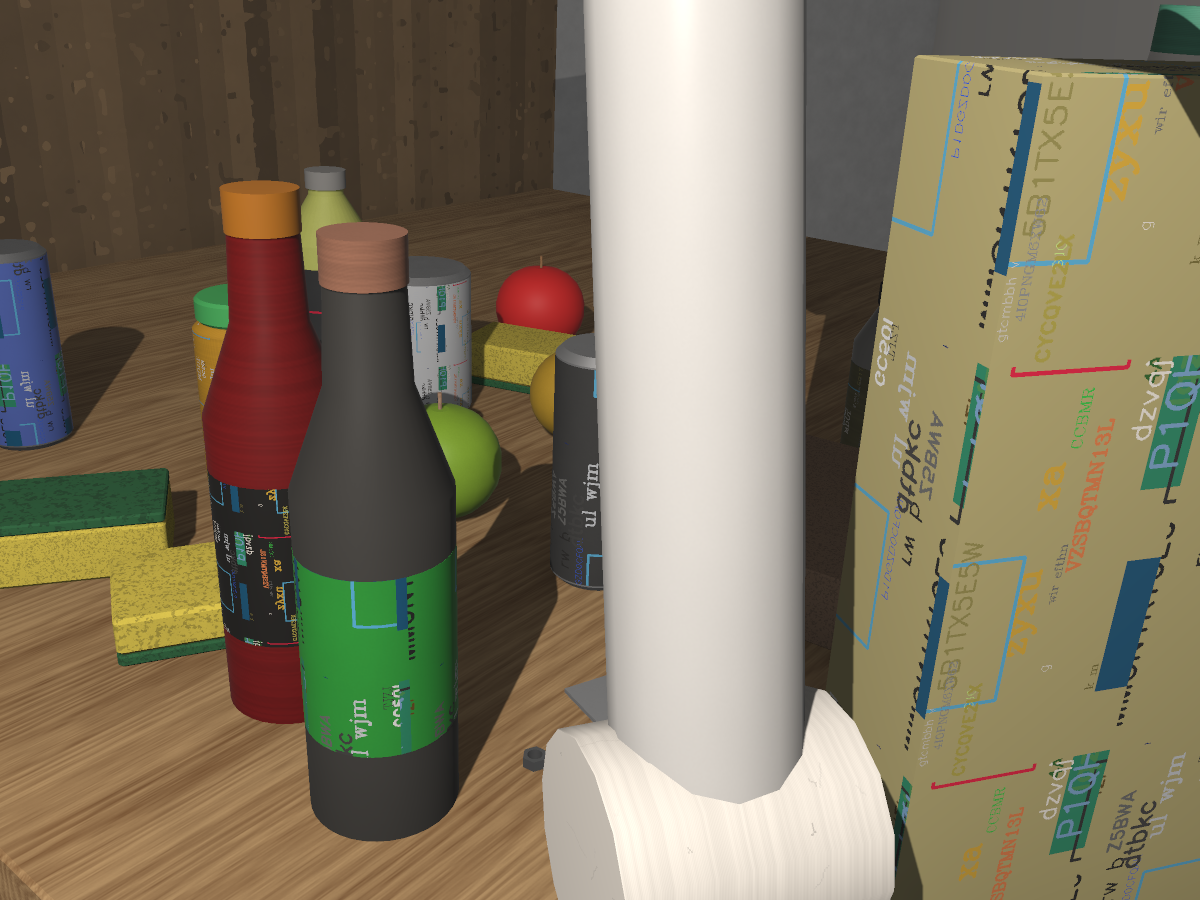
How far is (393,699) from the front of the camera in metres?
0.414

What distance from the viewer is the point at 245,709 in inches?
19.92

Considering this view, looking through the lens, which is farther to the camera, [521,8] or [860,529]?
[521,8]

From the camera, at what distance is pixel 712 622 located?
0.251m

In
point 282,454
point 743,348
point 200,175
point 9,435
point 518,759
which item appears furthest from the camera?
point 200,175

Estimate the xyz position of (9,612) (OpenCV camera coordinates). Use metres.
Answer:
(-0.302, 0.083, 0.578)

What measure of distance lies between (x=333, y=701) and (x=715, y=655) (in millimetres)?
210

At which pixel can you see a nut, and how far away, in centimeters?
(534,758), 48.7 centimeters

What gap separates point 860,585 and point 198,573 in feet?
1.151

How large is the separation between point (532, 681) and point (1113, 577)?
28.2 cm

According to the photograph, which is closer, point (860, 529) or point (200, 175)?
point (860, 529)

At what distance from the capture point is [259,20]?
129.2cm

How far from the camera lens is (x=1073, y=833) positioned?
38.5 cm

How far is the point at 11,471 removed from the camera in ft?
2.405

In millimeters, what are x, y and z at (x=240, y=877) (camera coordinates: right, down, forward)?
(-133, 158, 418)

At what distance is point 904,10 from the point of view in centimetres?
342.0

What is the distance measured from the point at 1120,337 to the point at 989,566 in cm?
7.3

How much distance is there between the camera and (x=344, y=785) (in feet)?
1.409
